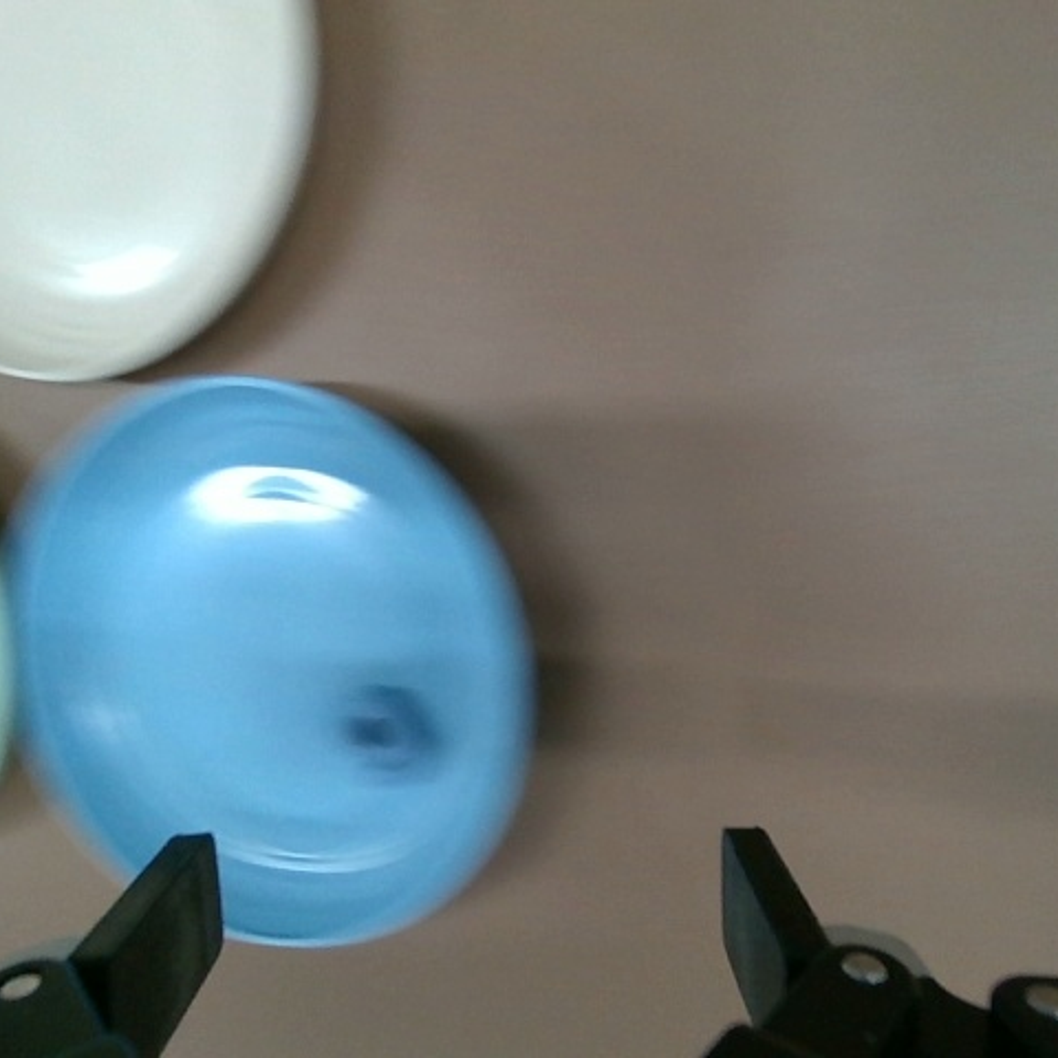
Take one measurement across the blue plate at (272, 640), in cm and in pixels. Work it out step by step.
Actual span ~ 20.0 cm
Edge pixels: (247, 379), (299, 944)
Apparent span = sqrt((299 - 247)**2 + (944 - 379)**2) = 567 px
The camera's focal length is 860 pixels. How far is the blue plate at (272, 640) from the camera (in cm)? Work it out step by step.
Distance from the camera = focal length * actual span / apparent span = 860 * 20.0 / 567 = 30.3 cm
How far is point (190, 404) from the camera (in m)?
0.293
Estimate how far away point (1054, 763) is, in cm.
24.5
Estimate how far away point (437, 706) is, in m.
0.299
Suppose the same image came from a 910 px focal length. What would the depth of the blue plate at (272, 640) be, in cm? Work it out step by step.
Distance from the camera = focal length * actual span / apparent span = 910 * 20.0 / 567 = 32.1 cm
